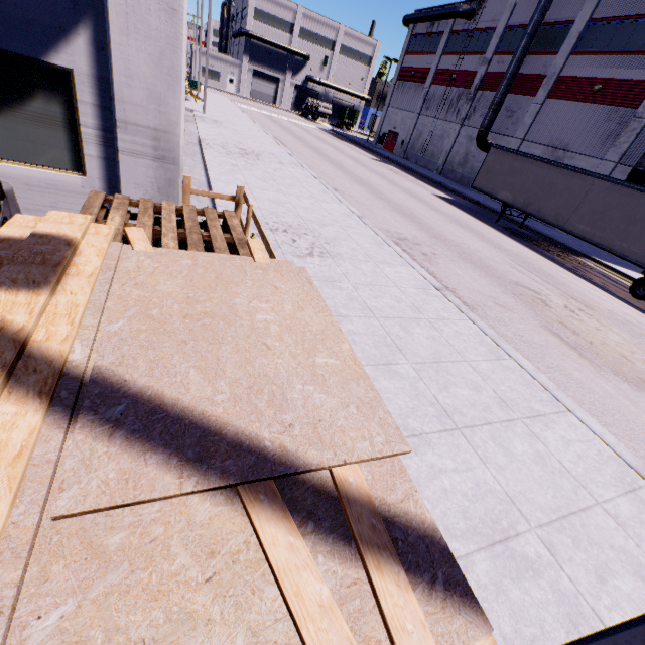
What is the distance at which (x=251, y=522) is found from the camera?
1.25 m

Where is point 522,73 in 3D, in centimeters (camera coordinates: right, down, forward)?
(1689, -2106, 2723)

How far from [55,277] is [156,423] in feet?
4.17

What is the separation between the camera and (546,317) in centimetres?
933

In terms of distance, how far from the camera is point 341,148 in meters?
32.4

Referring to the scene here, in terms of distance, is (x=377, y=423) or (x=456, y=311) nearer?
(x=377, y=423)

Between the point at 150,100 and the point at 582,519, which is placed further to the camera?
the point at 150,100

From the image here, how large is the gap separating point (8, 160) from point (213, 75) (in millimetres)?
67467

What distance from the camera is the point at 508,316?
28.3 ft

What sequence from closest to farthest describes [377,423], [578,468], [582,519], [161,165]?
[377,423]
[582,519]
[578,468]
[161,165]

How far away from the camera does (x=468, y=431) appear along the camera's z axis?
4.30 m

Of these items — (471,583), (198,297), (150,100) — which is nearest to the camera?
(198,297)

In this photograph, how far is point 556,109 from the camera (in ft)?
81.1

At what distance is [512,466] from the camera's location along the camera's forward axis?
4027 mm

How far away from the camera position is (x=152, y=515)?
3.91 feet

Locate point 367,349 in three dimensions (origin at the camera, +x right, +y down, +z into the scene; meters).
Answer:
(0.73, 0.43, 5.21)

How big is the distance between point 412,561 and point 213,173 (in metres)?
12.3

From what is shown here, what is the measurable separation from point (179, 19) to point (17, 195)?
3.74 metres

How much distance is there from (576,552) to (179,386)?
14.0 feet

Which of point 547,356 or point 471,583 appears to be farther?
point 547,356

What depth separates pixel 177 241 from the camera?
13.0 ft

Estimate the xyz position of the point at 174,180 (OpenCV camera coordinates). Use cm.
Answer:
(-259, -249, 566)

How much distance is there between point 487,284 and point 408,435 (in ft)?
26.4
